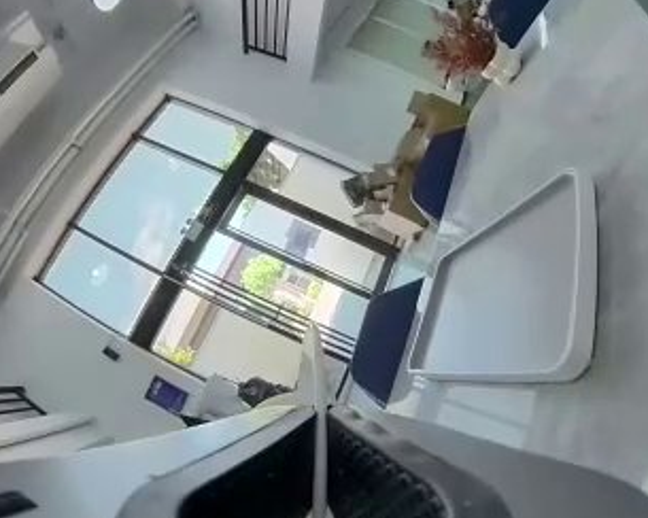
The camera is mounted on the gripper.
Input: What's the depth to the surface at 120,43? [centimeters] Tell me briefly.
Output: In camera coordinates, the surface at 120,43 has a depth of 403.9 centimeters.
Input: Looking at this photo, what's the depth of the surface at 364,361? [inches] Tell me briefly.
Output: In camera coordinates, the surface at 364,361 has a depth of 32.0 inches.
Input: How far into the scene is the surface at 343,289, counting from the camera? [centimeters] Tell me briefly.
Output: The z-distance from the camera to the surface at 343,289 is 425.1 centimeters.
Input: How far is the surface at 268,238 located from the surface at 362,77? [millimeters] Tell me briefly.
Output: The distance from the surface at 268,238 to the surface at 362,77 is 3114 millimeters.
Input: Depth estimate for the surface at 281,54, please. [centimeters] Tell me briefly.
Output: Looking through the camera, the surface at 281,54 is about 458.5 centimeters away.
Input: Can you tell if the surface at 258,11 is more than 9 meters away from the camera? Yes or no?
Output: No.
